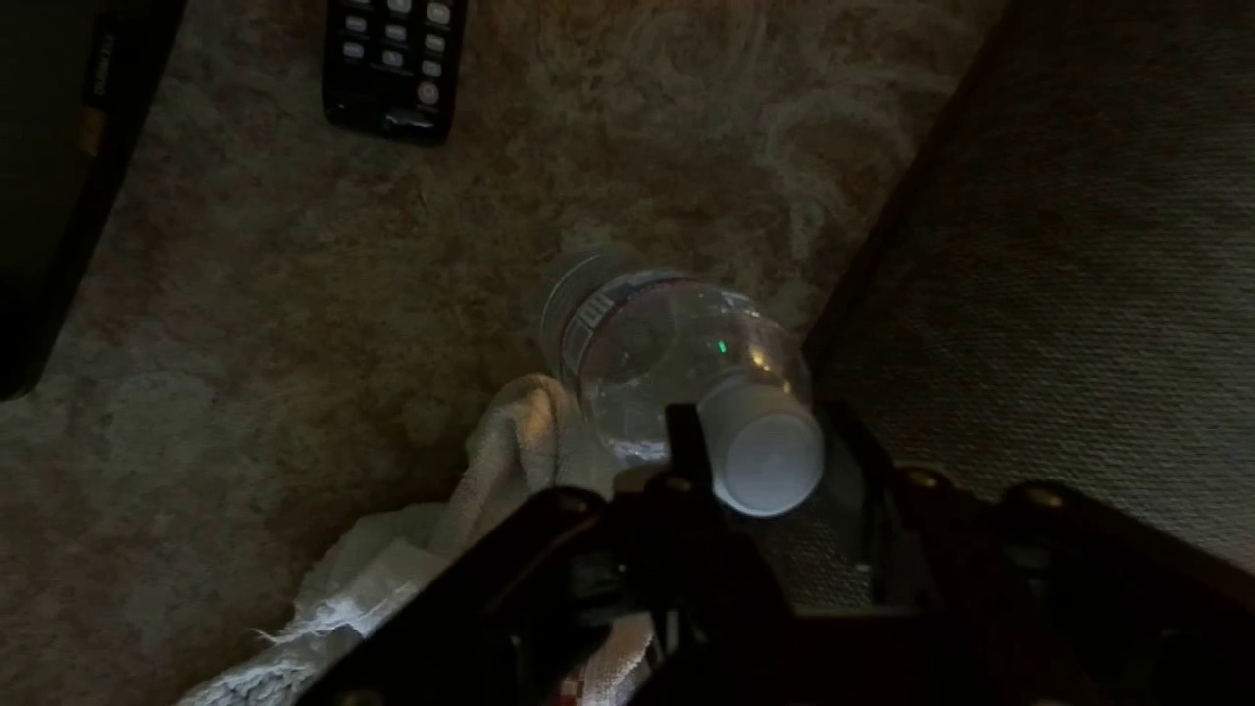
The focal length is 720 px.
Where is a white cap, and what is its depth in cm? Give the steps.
Location: (765, 437)
Edge pixels: (754, 385), (776, 514)
Size in pixels = √((776 − 754)² + (514 − 385)²) = 131 px
Real size ≈ 2.9 cm
Distance = focal length × real size ÷ size in pixels = 720 × 2.9 ÷ 131 = 15.9 cm
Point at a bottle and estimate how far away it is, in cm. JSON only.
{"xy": [655, 339], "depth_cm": 19.5}
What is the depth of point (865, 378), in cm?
33.1
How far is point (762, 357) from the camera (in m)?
0.183
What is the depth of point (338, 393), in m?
0.316
